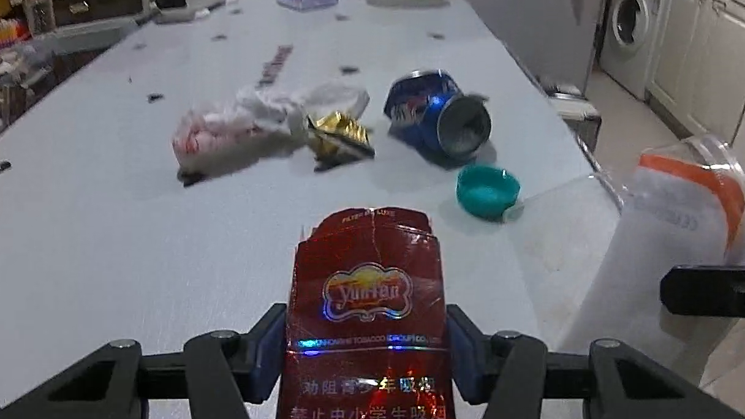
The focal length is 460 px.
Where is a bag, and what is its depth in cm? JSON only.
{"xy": [673, 232], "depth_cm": 15.0}
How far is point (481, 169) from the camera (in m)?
0.36
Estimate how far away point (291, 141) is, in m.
0.43
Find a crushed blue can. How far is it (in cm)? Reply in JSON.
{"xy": [437, 120], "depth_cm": 37.6}
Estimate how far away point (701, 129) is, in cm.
187.2
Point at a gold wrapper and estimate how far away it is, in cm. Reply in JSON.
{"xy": [339, 135], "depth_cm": 39.7}
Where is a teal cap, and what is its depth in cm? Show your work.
Location: (489, 192)
Endpoints: (456, 182), (516, 202)
Apparent size = √((516 - 456)² + (202 - 182)²) = 63 px
Actual size ≈ 5.0 cm
Depth = focal length · actual size / apparent size = 460 · 5.0 / 63 = 36.5 cm
